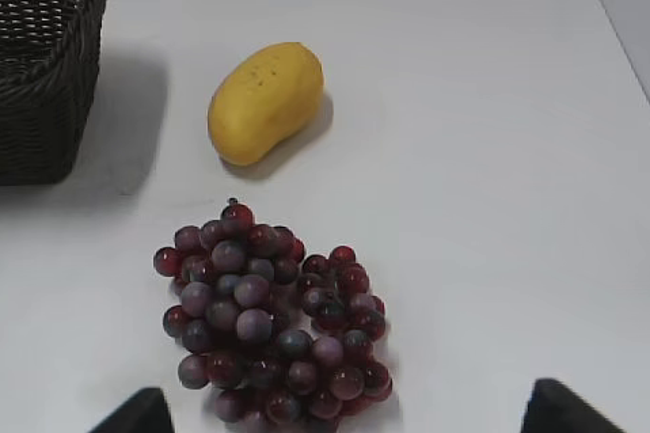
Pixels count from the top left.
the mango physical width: 0.059 m
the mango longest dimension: 0.099 m
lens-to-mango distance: 0.451 m
